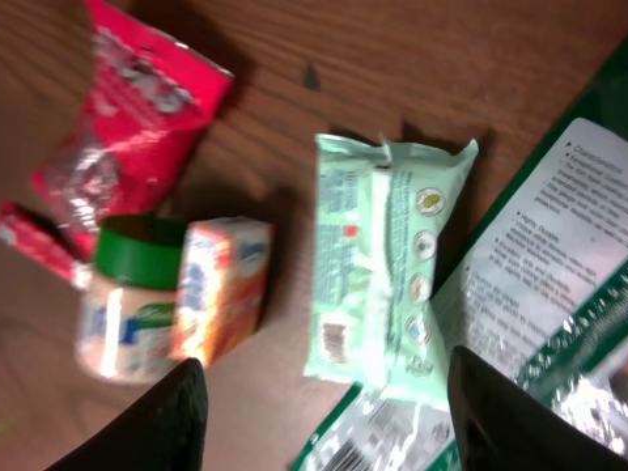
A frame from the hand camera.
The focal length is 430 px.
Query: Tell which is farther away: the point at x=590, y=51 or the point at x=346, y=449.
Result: The point at x=346, y=449
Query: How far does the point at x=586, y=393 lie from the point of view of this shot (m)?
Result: Approximately 0.179 meters
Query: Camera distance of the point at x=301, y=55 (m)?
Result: Approximately 0.238 meters
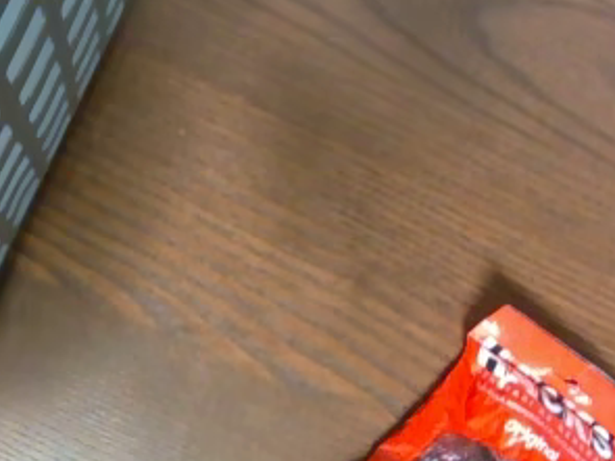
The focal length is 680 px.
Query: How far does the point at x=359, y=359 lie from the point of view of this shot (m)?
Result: Approximately 0.385 meters
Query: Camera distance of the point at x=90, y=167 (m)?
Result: Approximately 0.379 meters
